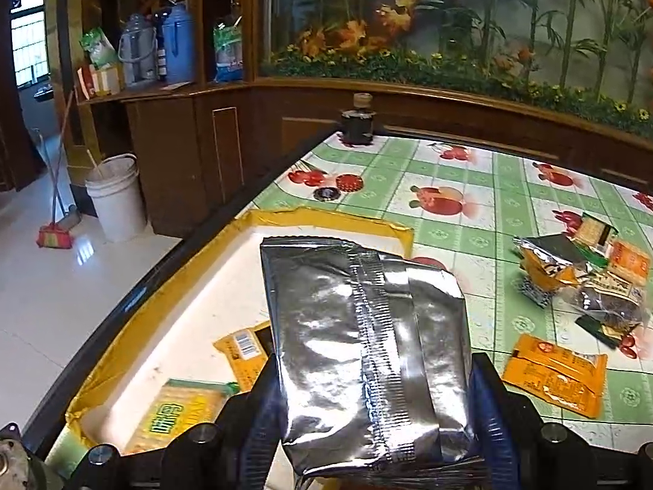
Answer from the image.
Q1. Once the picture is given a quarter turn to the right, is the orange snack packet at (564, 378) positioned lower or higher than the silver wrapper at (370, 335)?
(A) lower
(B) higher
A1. (A)

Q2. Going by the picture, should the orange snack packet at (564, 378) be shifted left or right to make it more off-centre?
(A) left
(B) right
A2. (B)

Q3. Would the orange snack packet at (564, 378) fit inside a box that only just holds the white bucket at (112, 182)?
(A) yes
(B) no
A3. (A)

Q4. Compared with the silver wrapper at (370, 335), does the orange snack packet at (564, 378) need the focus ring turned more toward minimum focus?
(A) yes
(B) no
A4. (B)

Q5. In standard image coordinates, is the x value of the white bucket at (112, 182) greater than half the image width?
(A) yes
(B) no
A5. (B)

